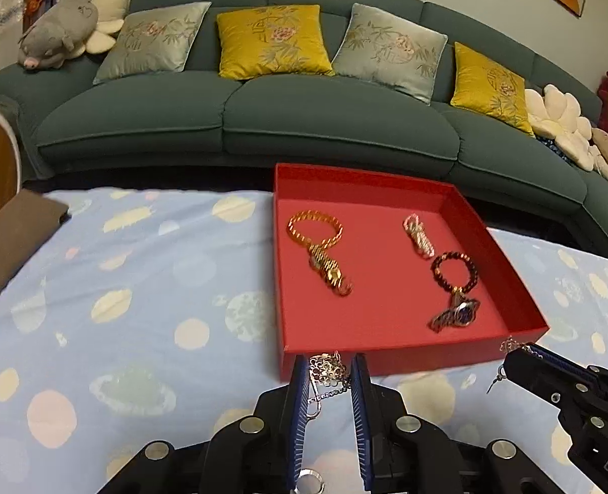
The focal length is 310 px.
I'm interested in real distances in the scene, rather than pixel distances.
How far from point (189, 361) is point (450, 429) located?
20.8 cm

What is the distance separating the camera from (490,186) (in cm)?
90.8

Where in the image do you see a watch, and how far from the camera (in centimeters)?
(457, 314), 26.2 centimeters

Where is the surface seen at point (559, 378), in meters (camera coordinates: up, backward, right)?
(-0.057, -0.099, 0.118)

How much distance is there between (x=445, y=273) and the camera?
32.3cm

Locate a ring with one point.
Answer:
[308,482]

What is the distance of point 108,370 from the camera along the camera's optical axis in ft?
0.642

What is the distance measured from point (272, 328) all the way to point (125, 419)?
0.456 ft

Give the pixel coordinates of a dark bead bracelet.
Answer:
[454, 272]

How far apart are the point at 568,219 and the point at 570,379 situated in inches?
53.19

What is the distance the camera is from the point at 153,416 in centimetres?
17.7

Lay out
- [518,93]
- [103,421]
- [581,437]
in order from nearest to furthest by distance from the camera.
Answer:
[581,437] → [103,421] → [518,93]

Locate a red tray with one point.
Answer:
(410, 350)

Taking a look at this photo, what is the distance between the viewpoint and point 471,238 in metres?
0.346

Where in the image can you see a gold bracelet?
(317,234)

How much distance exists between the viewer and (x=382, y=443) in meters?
0.067

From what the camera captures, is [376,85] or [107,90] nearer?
[107,90]

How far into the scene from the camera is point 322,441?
18.0 centimetres

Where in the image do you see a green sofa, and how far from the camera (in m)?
(279,116), 0.806 m

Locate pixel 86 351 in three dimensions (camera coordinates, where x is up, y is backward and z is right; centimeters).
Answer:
(-7.8, -20.3, -18.3)

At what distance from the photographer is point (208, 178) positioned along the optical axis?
113.2cm

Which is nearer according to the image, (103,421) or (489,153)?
(103,421)

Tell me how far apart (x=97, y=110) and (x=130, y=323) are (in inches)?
35.15
